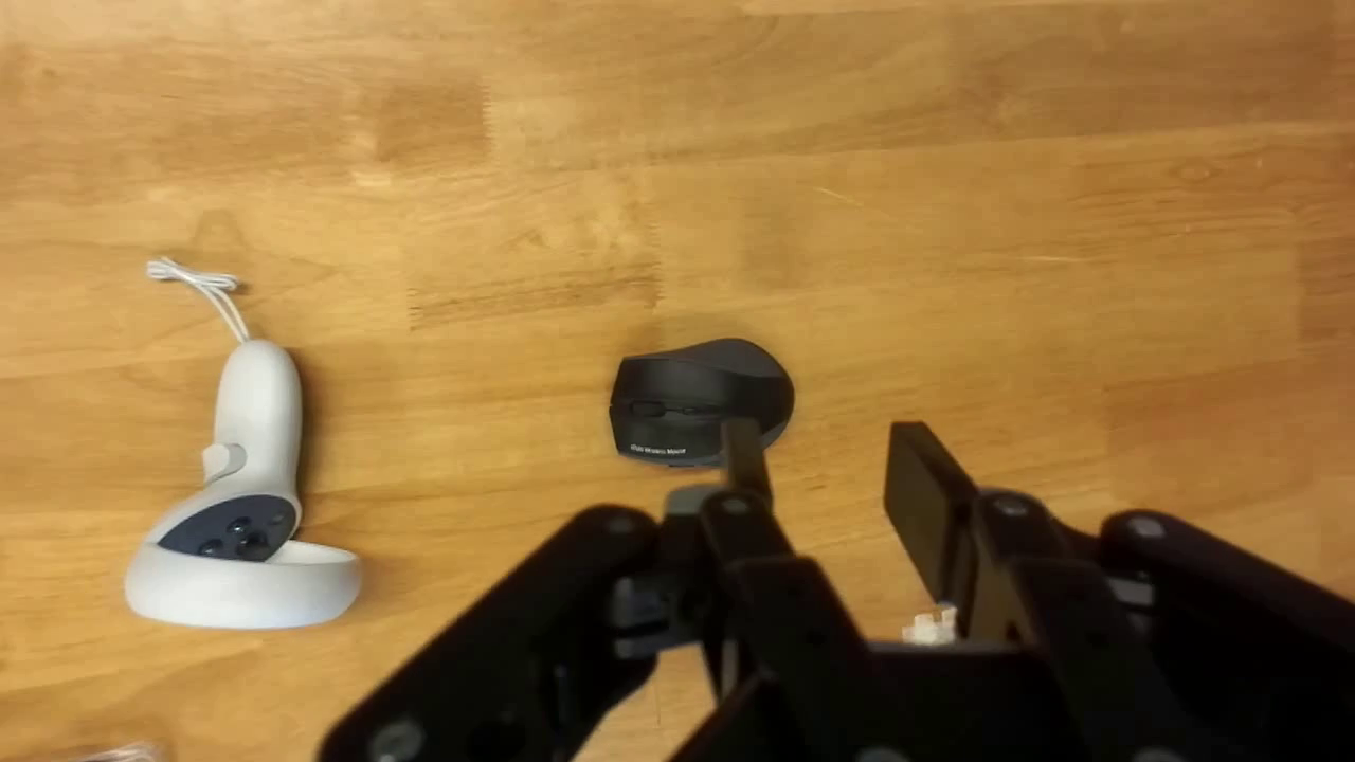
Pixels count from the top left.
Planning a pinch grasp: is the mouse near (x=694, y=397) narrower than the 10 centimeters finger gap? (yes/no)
yes
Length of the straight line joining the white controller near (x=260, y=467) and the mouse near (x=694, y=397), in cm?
roughly 21.2 centimeters
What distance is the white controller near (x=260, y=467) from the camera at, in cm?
roughly 36.8 centimeters
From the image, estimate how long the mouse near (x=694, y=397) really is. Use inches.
roughly 3.9 inches
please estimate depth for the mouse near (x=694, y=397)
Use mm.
roughly 403 millimeters
